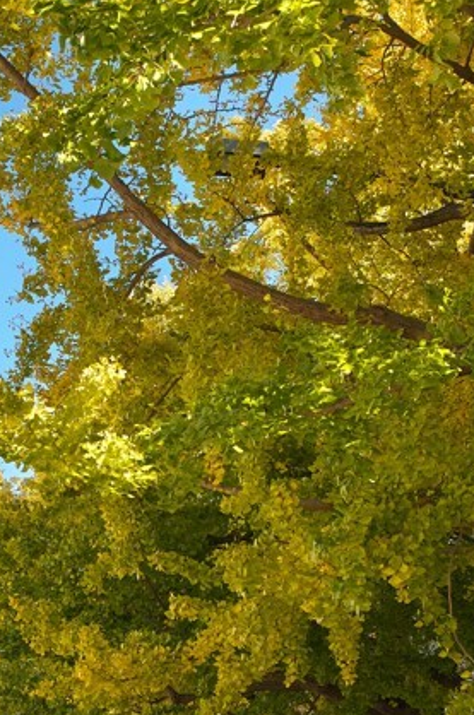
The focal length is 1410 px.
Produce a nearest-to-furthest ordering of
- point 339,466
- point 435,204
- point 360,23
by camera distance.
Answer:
1. point 339,466
2. point 360,23
3. point 435,204

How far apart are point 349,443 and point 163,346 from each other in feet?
13.9

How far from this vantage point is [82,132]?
672 centimetres

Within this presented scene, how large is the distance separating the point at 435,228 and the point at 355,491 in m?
4.96

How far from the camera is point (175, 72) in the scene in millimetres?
6906

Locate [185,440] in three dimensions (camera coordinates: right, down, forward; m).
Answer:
(-0.30, 0.49, 8.31)

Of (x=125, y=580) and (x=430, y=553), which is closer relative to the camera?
(x=430, y=553)

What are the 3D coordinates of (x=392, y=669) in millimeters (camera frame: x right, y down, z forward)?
(1443, 2892, 13024)

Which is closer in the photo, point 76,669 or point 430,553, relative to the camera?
point 430,553

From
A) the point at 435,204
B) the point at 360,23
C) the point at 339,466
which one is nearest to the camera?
the point at 339,466

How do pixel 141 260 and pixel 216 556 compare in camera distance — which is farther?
pixel 141 260

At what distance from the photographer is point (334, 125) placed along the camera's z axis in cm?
1340

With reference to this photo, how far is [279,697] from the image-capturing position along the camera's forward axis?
1468 centimetres

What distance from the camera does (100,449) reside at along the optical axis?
938 centimetres

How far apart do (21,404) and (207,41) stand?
3747 mm

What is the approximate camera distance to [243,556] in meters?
9.50

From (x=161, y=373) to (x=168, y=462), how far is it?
2436 millimetres

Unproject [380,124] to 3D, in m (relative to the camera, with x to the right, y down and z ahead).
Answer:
(1.14, -1.86, 11.64)

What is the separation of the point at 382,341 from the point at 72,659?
22.3ft

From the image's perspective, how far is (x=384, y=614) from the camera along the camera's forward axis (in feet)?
42.1

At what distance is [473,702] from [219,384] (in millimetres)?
2961

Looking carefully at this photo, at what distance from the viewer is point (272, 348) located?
34.4ft

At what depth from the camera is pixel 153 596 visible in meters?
13.5
